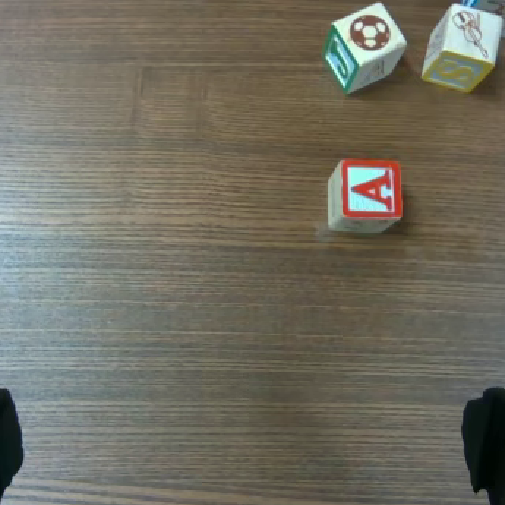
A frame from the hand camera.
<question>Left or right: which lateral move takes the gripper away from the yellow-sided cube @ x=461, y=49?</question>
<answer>Left.</answer>
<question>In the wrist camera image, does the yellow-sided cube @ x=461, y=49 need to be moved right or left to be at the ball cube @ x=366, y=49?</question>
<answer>Left.</answer>
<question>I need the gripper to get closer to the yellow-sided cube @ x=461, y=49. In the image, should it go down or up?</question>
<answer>Up.</answer>
